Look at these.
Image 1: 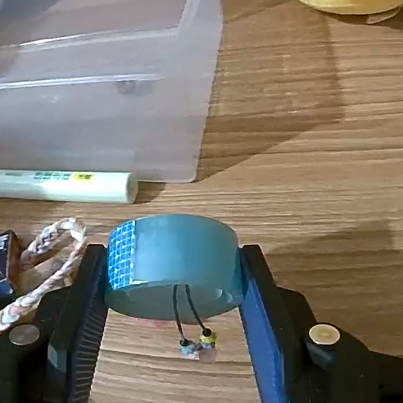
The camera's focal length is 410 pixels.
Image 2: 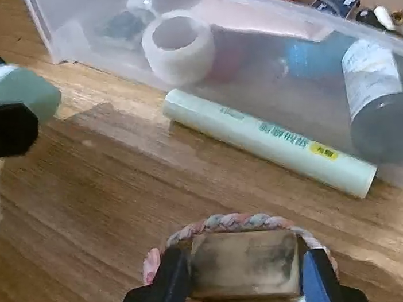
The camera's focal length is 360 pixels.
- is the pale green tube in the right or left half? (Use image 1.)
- left
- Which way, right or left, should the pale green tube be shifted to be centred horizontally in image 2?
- left
